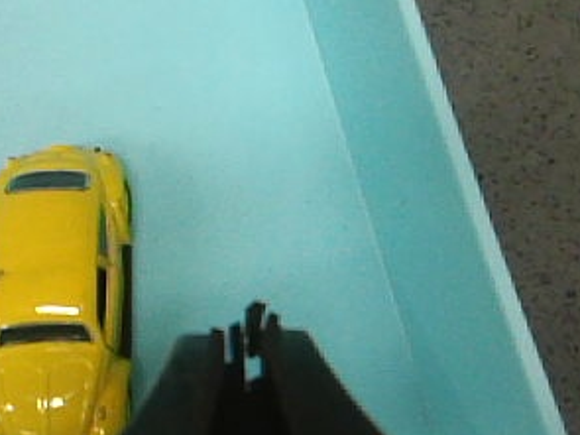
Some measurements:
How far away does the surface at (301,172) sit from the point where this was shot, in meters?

0.345 meters.

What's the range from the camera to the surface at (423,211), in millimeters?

276 millimeters.

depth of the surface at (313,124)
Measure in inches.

13.8 inches.

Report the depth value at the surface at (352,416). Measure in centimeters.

9.9 centimeters.

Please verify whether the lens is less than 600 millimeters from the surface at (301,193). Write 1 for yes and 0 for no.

1

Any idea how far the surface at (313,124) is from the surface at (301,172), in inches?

0.7 inches.

